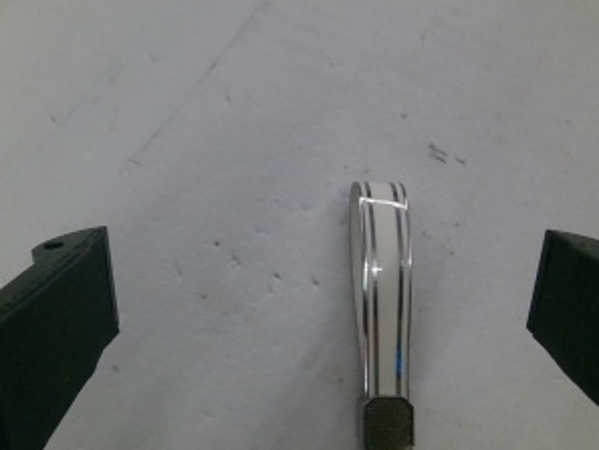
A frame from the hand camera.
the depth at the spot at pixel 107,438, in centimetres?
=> 13.9 centimetres.
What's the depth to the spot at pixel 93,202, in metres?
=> 0.162 metres.
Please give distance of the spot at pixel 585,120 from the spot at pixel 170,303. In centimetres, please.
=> 18.7 centimetres.
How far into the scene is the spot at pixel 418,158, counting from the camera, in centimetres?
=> 17.9 centimetres.
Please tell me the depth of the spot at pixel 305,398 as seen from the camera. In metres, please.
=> 0.148 metres.
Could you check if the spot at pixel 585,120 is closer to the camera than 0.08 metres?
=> No.
